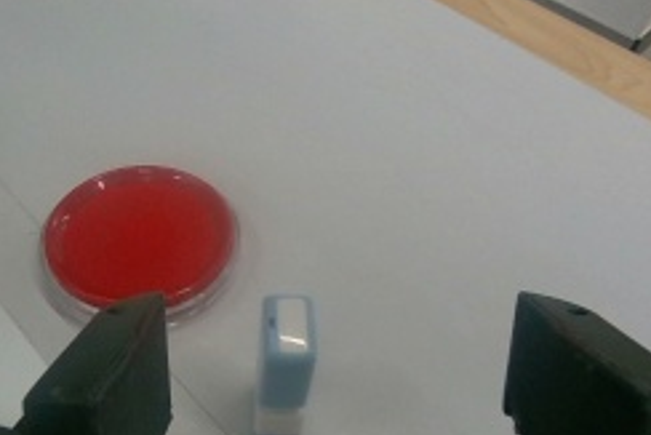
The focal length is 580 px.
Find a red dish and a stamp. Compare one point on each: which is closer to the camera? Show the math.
Red dish: at (140, 236), depth ≈ 23.5 cm
Stamp: at (284, 366), depth ≈ 15.8 cm
Comparison: 15.8 < 23.5
Answer: stamp
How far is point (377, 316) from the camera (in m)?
0.237
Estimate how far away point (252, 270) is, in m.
0.246
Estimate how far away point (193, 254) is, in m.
0.232
